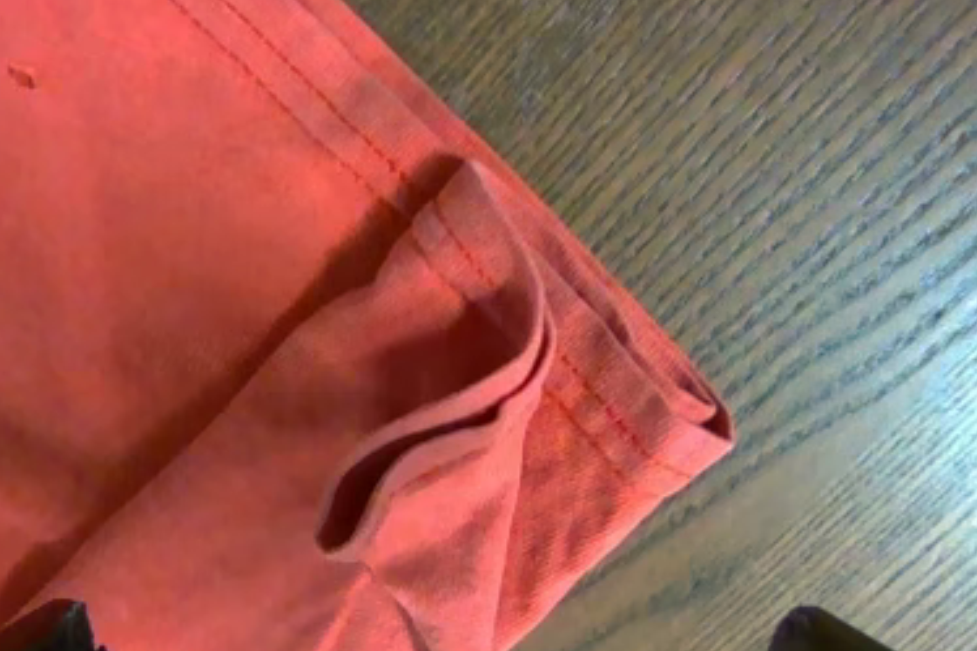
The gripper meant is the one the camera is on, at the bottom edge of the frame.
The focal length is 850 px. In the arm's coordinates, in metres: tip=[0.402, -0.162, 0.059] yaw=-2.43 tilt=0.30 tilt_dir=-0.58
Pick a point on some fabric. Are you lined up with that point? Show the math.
Fabric: at (111, 322)
Spot straight below the gripper: (458, 496)
Gap right in the picture ~ -0.068 m
Gap up in the picture ~ 0.028 m
Picture right, in the arm's axes = (cos(yaw), sin(yaw)) = (cos(-2.43), sin(-2.43)) = (-0.757, -0.653)
Picture up, in the arm's axes = (-sin(yaw), cos(yaw)) = (0.653, -0.757)
Move = gap right * picture right + gap up * picture up = -0.068 * (-0.757, -0.653) + 0.028 * (0.653, -0.757) = (0.070, 0.023) m
Target = tip + move = (0.402, -0.162) + (0.070, 0.023) = (0.472, -0.139) m
Distance to move = sqrt(0.070**2 + 0.023**2) = 0.074 m
Lined up (within 0.02 m)? 0.074 >= 0.02, so no
